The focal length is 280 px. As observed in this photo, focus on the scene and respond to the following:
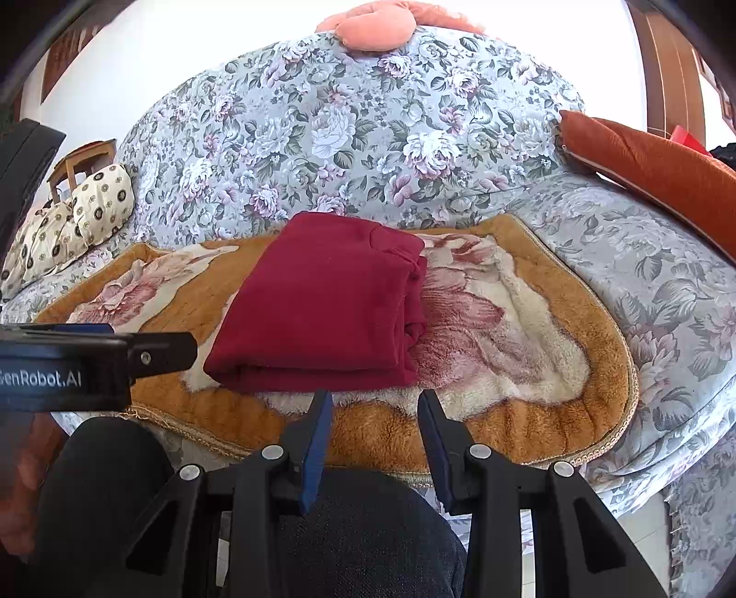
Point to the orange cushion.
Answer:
[653, 170]

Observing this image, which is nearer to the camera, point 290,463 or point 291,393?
point 290,463

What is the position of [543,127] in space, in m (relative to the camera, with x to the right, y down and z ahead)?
(0.389, -0.447, 0.429)

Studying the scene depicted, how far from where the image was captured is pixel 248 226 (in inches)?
23.28

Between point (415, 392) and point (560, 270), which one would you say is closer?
point (415, 392)

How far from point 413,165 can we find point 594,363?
1.642 feet

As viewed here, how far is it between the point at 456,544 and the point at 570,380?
0.534 feet

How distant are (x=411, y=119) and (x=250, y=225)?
0.435 metres

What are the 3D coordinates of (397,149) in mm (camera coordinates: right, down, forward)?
(57, -373, 513)

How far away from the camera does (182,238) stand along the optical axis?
2.026ft

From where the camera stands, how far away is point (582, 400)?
17.7 cm

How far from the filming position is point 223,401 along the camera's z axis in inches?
8.83

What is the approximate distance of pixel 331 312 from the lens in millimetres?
214

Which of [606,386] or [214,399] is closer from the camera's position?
[606,386]

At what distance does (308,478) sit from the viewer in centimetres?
7.5

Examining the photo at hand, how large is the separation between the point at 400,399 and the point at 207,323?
0.253m

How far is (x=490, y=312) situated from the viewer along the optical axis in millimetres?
280

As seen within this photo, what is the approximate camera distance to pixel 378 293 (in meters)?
0.216
